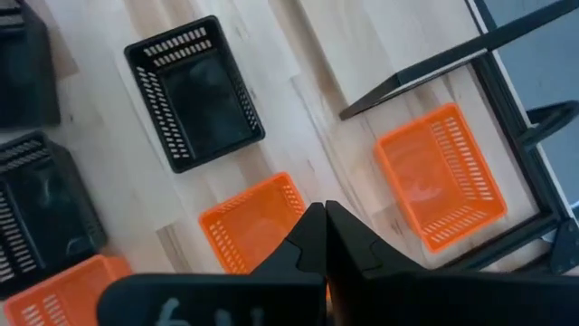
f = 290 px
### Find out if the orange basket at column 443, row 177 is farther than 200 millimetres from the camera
Yes

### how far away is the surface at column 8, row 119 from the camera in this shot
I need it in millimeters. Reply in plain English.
Around 364 millimetres.

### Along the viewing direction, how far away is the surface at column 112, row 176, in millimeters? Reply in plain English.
Approximately 374 millimetres.

